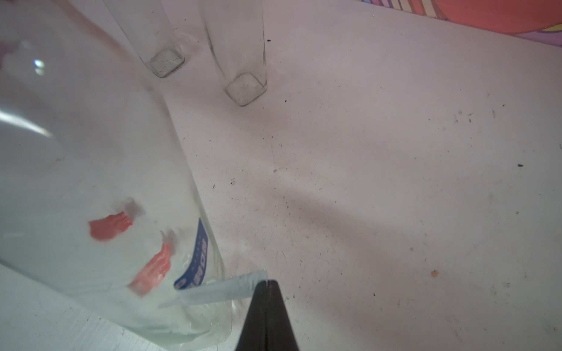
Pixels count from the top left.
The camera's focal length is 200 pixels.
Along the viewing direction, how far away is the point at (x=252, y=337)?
~6.3 centimeters
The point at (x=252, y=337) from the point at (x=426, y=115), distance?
~33.1 centimeters
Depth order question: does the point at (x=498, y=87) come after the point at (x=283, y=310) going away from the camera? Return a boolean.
True
